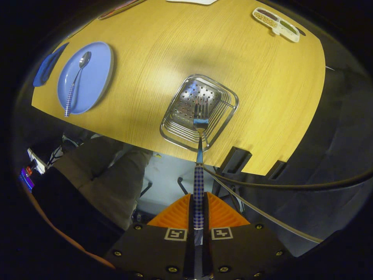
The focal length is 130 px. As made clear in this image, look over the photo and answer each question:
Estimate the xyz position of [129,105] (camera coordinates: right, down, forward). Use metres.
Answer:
(-0.123, -0.086, 0.247)

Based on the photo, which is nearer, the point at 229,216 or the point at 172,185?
the point at 229,216

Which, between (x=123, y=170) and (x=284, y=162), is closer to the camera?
(x=284, y=162)

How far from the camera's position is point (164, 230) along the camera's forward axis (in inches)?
2.40

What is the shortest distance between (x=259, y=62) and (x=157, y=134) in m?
0.29

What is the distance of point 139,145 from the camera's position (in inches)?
11.67

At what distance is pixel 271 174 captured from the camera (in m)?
0.32

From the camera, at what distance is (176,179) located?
135.1cm

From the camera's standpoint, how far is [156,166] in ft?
4.18

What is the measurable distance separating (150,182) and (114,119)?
1325 mm

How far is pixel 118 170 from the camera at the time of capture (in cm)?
44.2

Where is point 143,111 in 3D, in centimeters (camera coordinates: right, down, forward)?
(-9.3, -6.9, 25.4)

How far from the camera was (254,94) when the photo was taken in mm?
227

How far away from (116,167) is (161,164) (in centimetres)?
82.1

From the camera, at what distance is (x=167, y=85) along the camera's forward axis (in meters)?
0.23

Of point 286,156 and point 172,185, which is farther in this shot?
point 172,185

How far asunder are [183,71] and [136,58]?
10.8 cm
